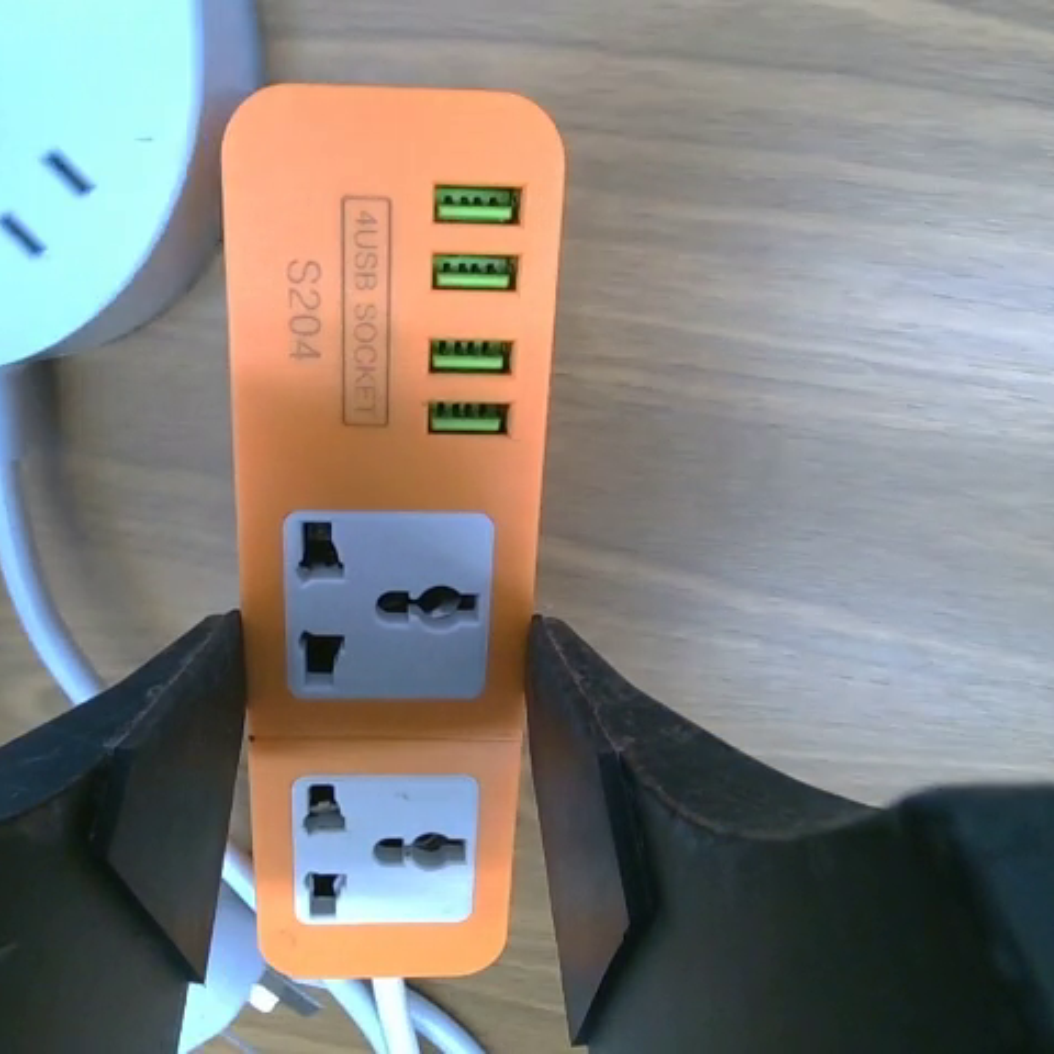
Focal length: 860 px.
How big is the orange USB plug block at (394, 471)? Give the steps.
Physical span ≈ 15.0 cm
Endpoints: (394, 88), (394, 973)
Span in pixels = 973 − 88 = 885 px
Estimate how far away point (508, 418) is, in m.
0.13
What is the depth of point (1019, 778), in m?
0.17
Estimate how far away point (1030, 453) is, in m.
0.15
